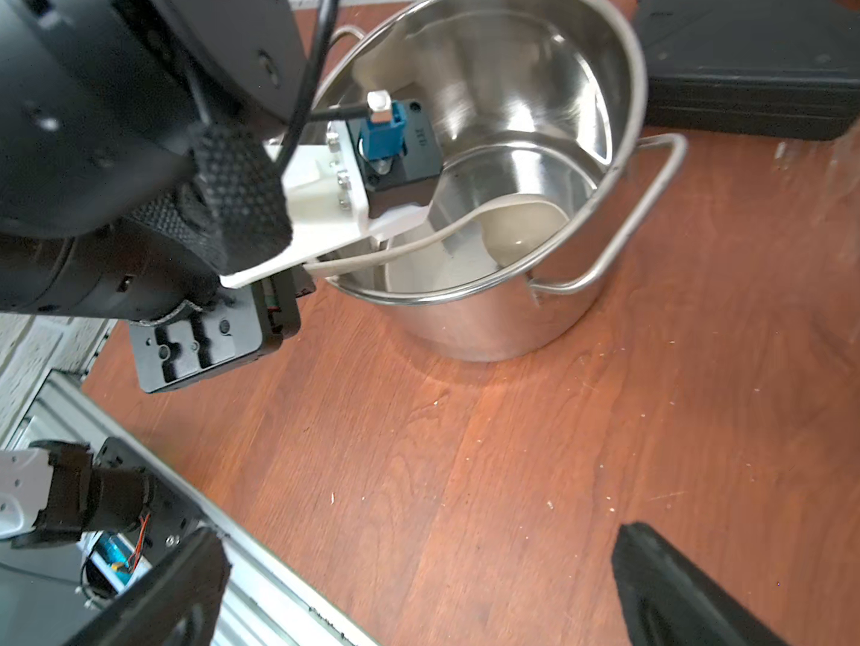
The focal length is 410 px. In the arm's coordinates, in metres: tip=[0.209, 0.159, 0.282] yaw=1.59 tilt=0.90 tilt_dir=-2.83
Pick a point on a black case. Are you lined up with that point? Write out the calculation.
Black case: at (766, 60)
Where the gripper would land if it went straight down: (538, 514)
Offset right in the image ≈ 0.215 m
Offset up in the image ≈ 0.317 m
Image right, in the arm's axes = (cos(yaw), sin(yaw)) = (cos(1.59), sin(1.59)) = (-0.019, 1.000)
Image up, in the arm's axes = (-sin(yaw), cos(yaw)) = (-1.000, -0.019)
Move = offset right · image right + offset up · image up = 0.215 · (-0.019, 1.000) + 0.317 · (-1.000, -0.019) = (-0.321, 0.209) m
Target = tip + move = (0.209, 0.159) + (-0.321, 0.209) = (-0.112, 0.368) m
Length of the move = √((-0.321)² + 0.209²) = 0.383 m
Lined up (within 0.02 m)? 0.383 ≥ 0.02, so no
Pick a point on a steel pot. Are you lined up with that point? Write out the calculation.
Steel pot: at (517, 57)
Where the gripper would land if it went straight down: (538, 514)
Offset right in the image ≈ 0.025 m, after correcting for the viewing angle (in raw pixels, the point is left of the landing spot)
Offset up in the image ≈ 0.351 m
Image right, in the arm's axes = (cos(yaw), sin(yaw)) = (cos(1.59), sin(1.59)) = (-0.019, 1.000)
Image up, in the arm's axes = (-sin(yaw), cos(yaw)) = (-1.000, -0.019)
Move = offset right · image right + offset up · image up = 0.025 · (-0.019, 1.000) + 0.351 · (-1.000, -0.019) = (-0.351, 0.018) m
Target = tip + move = (0.209, 0.159) + (-0.351, 0.018) = (-0.142, 0.177) m
Length of the move = √((-0.351)² + 0.018²) = 0.351 m
Lined up (within 0.02 m)? 0.351 ≥ 0.02, so no
